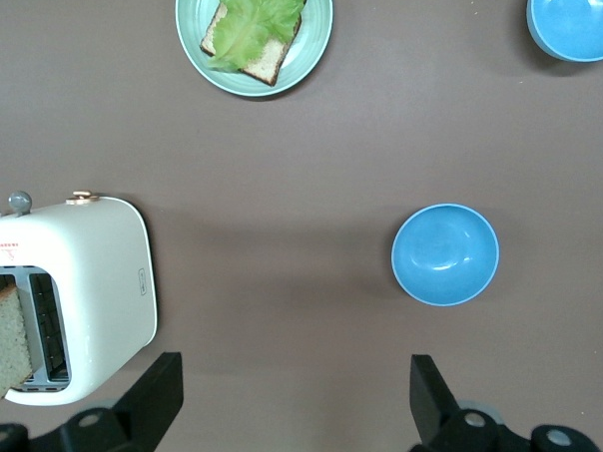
Should the jaws be shifted right to match up with the blue bowl at pixel (444, 257)? (yes/no) Answer: Yes
How much more forward travel do the fingers need to be level with the blue bowl at pixel (444, 257)? Give it in m. Answer: Roughly 0.366 metres.
